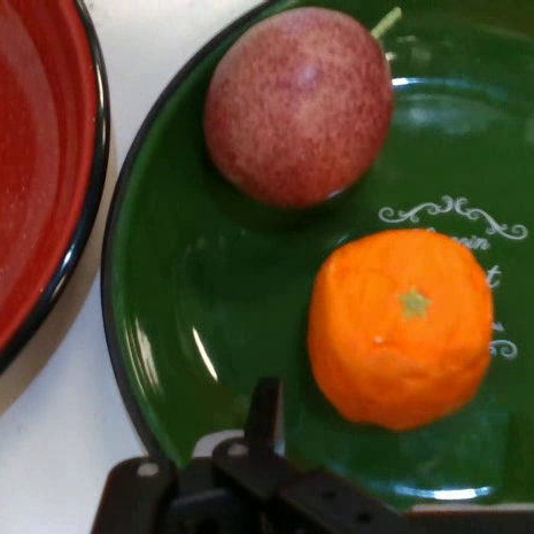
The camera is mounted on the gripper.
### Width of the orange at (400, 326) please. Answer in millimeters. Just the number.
56

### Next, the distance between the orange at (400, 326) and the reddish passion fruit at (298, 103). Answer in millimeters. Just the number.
74

